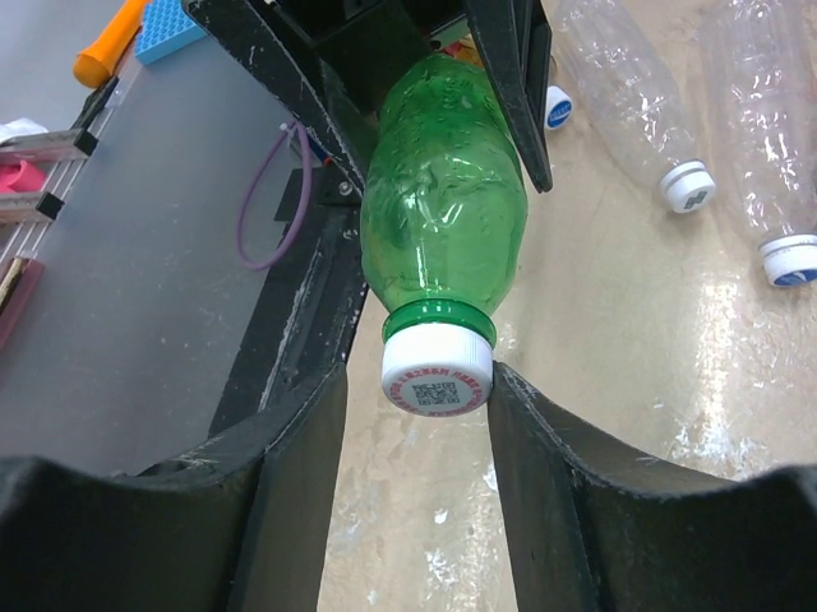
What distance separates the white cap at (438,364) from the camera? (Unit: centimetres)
around 12.4 centimetres

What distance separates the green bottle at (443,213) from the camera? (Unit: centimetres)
around 14.5 centimetres

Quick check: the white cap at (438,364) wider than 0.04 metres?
no

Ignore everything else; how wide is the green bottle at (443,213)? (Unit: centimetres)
around 5.1 centimetres

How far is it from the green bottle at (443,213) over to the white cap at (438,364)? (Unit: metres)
around 0.047 metres

